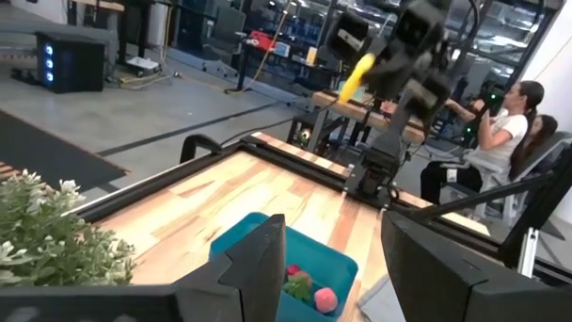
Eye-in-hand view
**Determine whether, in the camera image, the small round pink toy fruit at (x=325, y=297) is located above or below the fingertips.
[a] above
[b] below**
[b]

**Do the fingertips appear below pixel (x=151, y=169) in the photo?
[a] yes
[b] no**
[a]

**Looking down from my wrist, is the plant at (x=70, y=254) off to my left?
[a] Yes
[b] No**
[a]

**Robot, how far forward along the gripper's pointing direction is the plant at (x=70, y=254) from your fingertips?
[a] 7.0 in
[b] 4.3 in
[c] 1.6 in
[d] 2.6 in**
[d]

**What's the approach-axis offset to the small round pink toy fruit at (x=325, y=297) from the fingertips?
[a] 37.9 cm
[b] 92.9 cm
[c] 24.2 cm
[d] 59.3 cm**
[c]

